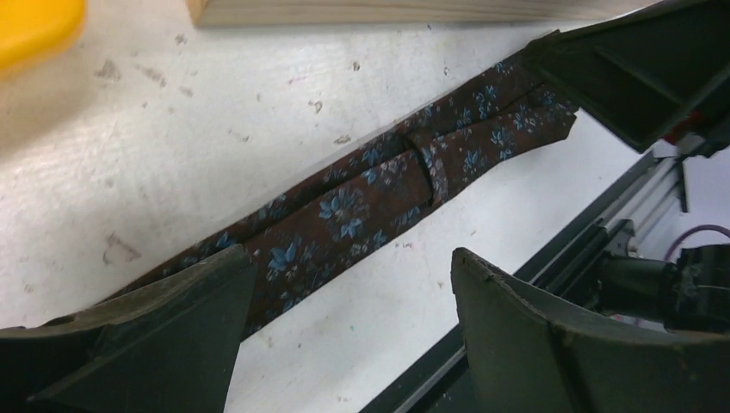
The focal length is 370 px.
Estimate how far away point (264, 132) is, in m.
0.186
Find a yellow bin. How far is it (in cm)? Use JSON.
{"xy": [41, 23], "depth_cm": 8.9}
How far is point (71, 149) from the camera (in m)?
0.141
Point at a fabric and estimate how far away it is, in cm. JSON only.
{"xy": [320, 227], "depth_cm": 19.0}
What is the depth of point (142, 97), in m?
0.155
